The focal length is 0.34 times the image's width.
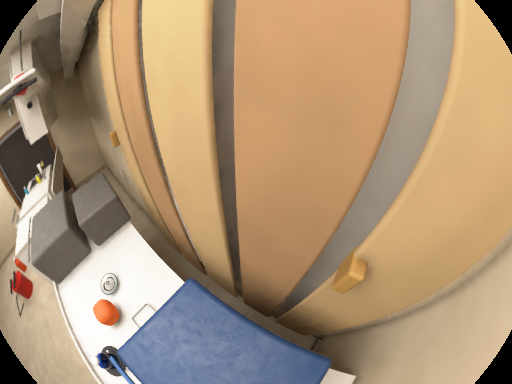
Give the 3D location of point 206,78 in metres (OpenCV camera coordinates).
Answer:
(-0.091, -0.209, 0.267)

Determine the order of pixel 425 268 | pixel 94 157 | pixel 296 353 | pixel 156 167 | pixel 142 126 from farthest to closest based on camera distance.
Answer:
pixel 94 157
pixel 156 167
pixel 142 126
pixel 296 353
pixel 425 268

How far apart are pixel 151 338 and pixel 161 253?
1.726 meters

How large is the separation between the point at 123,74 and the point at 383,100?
0.769 m

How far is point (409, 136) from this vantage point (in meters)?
0.224

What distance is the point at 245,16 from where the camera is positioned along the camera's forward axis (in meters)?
0.160

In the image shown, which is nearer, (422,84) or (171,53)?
(422,84)

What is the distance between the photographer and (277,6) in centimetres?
13.3

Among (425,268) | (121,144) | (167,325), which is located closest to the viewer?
(425,268)

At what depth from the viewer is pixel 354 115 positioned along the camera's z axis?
6.97 inches

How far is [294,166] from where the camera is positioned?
0.274 m

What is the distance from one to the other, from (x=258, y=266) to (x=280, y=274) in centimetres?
9.1

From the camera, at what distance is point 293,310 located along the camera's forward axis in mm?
696

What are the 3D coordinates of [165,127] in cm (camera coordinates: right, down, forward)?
(-25.6, -18.2, 42.7)

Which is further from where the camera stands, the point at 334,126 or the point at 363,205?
the point at 363,205

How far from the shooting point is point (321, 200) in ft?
0.916

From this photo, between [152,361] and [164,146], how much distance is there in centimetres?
69.4

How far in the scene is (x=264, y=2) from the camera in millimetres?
135

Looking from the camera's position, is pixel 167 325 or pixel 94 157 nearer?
pixel 167 325

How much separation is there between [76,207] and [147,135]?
3.127 feet

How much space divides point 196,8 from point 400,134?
1.432 feet

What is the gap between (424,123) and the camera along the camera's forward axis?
0.627 feet

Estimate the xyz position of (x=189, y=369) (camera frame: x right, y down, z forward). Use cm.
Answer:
(-19.4, 51.7, 29.4)
